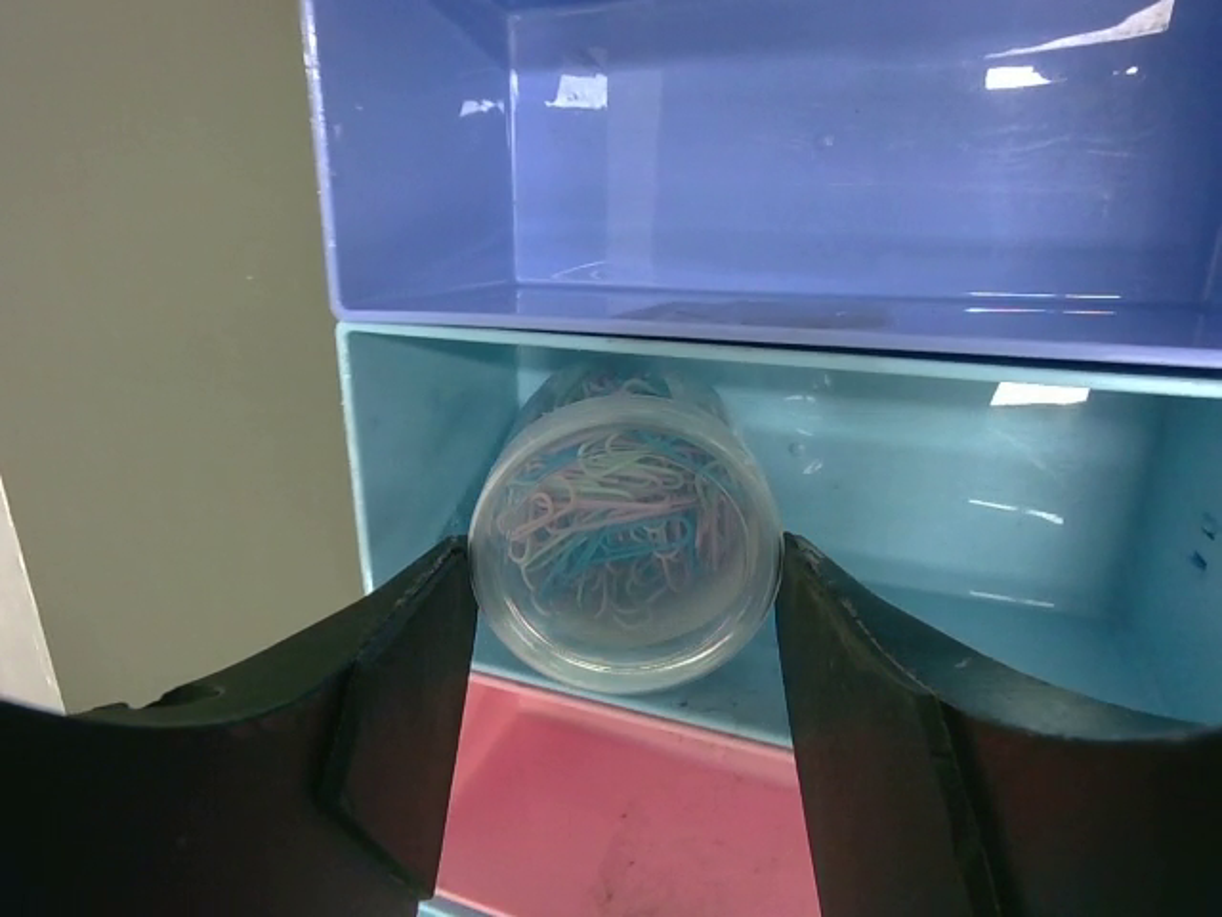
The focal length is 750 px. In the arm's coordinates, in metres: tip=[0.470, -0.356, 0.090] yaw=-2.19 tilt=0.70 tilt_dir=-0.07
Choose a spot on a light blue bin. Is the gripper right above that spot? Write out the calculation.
Light blue bin: pixel (1033, 511)
Spot straight below the gripper: (625, 555)
Offset right in the image ≈ 0.076 m
Offset up in the image ≈ -0.002 m
Image right, in the arm's axes = (cos(yaw), sin(yaw)) = (cos(-2.19), sin(-2.19)) = (-0.580, -0.814)
Image up, in the arm's axes = (-sin(yaw), cos(yaw)) = (0.814, -0.580)
Move = offset right × image right + offset up × image up = 0.076 × (-0.580, -0.814) + (-0.002) × (0.814, -0.580) = (-0.046, -0.061) m
Goal = tip + move = (0.470, -0.356) + (-0.046, -0.061) = (0.424, -0.417) m
Distance to move = √((-0.046)² + (-0.061)²) = 0.076 m
Lined up (within 0.02 m)? 0.076 ≥ 0.02, so no
